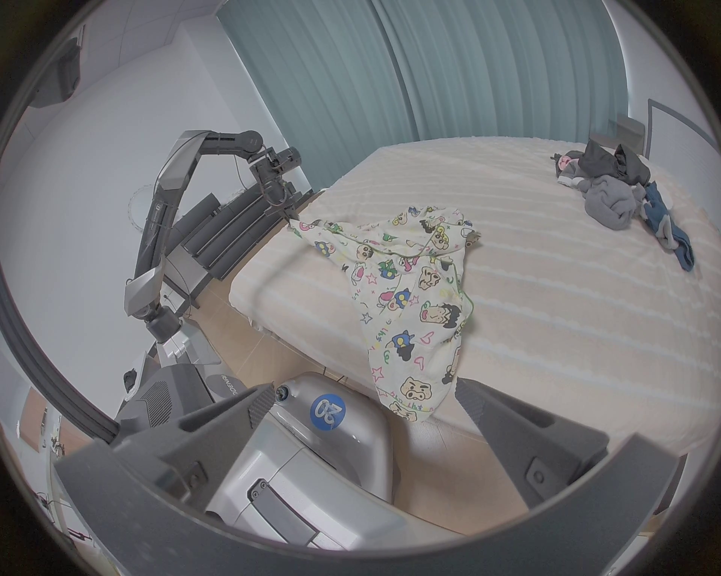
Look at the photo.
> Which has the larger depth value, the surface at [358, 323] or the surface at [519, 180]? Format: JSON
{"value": "surface at [519, 180]"}
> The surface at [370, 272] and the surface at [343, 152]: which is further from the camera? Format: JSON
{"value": "surface at [343, 152]"}
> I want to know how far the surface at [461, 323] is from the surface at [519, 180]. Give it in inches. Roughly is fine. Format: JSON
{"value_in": 24}
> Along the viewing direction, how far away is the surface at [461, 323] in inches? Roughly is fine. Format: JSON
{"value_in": 9}
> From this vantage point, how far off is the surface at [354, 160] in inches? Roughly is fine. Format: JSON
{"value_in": 73}
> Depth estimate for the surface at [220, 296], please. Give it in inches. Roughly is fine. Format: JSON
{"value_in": 65}
